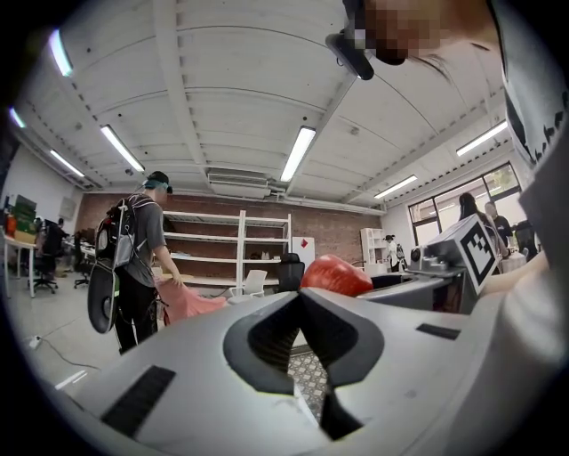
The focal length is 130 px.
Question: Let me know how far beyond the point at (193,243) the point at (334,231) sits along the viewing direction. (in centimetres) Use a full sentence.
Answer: Compared with the point at (193,243), the point at (334,231) is farther from the lens by 117 centimeters.

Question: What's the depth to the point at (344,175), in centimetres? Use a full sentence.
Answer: The point at (344,175) sits 276 centimeters from the camera.

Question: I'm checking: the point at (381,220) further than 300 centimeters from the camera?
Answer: Yes.

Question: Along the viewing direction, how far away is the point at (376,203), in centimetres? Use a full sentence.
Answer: From where the picture was taken, the point at (376,203) is about 410 centimeters away.

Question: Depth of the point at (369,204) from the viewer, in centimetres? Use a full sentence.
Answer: Judging by eye, the point at (369,204) is 420 centimeters from the camera.

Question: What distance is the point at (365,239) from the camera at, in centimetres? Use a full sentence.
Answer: Looking through the camera, the point at (365,239) is about 379 centimeters away.

